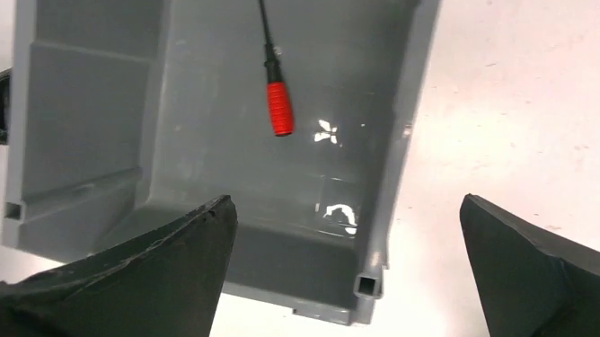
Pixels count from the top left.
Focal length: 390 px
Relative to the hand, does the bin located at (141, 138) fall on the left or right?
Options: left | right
left
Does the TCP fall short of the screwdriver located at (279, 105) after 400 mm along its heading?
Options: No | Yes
No
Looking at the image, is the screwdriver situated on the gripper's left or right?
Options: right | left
left
